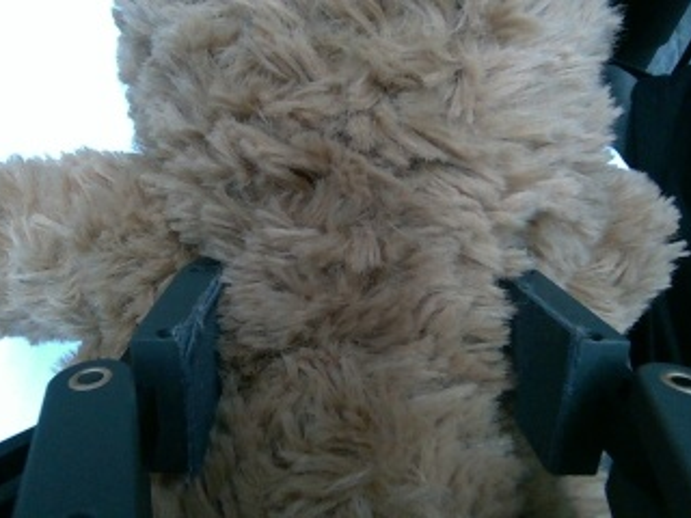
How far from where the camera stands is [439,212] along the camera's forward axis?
8.7 cm

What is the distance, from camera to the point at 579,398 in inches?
2.97

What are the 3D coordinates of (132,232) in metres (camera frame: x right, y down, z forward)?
(-0.046, -0.006, 0.098)

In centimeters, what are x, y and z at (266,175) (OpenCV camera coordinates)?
(-1.5, -1.6, 8.8)

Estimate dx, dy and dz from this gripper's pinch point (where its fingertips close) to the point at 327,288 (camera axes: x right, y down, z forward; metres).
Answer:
(-0.005, -0.002, -0.027)

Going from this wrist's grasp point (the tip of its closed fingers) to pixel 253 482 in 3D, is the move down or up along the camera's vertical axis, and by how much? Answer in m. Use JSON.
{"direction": "down", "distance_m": 0.033}

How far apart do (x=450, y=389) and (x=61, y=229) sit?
8.7 cm

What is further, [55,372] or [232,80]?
[55,372]

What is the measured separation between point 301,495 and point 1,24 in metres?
0.280

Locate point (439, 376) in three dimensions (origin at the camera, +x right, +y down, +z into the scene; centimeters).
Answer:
(1.7, 2.1, 8.6)

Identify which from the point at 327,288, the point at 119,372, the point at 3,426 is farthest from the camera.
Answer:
the point at 3,426

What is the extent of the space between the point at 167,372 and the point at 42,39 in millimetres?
241

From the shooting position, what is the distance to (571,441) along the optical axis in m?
0.077

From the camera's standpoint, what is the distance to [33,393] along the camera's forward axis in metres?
0.178

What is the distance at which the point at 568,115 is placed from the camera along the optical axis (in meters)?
0.092

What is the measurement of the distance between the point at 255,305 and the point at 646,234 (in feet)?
0.260

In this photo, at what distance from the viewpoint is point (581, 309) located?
0.268ft

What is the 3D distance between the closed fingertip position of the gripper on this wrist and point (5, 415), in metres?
0.159

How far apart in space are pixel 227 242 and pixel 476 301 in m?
0.049

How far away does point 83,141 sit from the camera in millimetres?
212

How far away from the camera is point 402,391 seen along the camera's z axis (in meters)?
0.085

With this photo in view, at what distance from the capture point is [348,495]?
0.082 m

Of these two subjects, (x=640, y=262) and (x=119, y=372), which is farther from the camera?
(x=640, y=262)

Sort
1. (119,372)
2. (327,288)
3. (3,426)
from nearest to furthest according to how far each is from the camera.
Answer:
(119,372) → (327,288) → (3,426)

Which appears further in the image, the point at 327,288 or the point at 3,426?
the point at 3,426

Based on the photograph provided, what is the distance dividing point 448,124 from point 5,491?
0.292ft

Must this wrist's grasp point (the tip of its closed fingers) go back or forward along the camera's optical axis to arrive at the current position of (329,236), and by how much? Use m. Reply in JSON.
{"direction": "back", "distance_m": 0.027}
